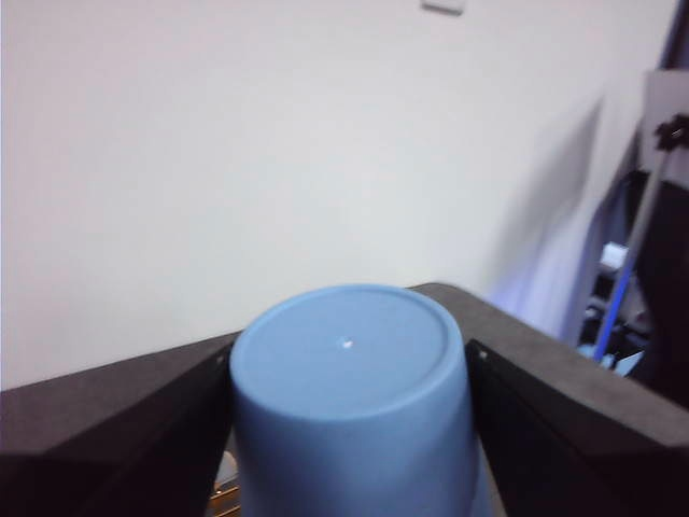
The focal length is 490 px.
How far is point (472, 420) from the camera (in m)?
0.12
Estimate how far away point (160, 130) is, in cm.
55.9
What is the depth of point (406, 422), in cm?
9.8
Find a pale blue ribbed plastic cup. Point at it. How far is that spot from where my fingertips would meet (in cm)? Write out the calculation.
Where the fingertips would meet: pixel (352, 358), depth ≈ 13.3 cm
Pale blue ribbed plastic cup: pixel (352, 401), depth ≈ 9.9 cm
Ahead = object depth - fingertip depth = 9.9 - 13.3 = -3.4 cm
Right of the fingertips ≈ 0.0 cm
Down from the fingertips ≈ 0.2 cm
Straight-line distance = √(ahead² + right² + down²) = √((-3.4)² + 0.0² + 0.2²) = 3.4 cm
